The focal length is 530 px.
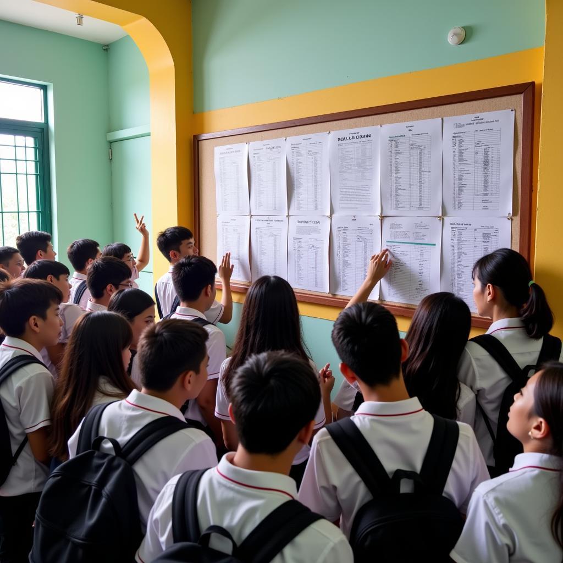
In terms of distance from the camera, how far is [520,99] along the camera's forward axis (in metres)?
2.14

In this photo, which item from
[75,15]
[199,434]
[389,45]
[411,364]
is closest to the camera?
[199,434]

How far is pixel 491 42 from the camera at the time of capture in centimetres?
223

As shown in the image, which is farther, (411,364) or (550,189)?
(550,189)

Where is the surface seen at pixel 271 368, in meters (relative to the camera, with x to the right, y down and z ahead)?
(-0.02, 0.17, 1.04)

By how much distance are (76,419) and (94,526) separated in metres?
0.50

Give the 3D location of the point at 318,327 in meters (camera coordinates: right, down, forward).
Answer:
(0.22, 0.27, 3.10)

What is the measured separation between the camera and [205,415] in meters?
2.26

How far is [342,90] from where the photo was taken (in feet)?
9.29

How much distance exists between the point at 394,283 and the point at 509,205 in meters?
0.68

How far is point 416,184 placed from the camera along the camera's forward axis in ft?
8.25

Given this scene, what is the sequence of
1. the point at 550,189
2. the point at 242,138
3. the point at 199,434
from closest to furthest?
the point at 199,434
the point at 550,189
the point at 242,138

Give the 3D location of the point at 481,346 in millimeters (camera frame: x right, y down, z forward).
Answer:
(646, 209, 1704)

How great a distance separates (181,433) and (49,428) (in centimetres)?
65

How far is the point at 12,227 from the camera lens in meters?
4.90

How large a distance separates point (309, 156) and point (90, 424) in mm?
2068

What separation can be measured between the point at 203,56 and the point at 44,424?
287 centimetres

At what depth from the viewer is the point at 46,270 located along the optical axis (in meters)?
2.68

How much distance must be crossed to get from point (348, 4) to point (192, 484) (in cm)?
259

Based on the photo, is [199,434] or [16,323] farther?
[16,323]

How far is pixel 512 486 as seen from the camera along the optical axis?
1.06m

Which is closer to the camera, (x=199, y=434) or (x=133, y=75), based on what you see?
(x=199, y=434)

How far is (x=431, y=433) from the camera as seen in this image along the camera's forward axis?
1189 mm
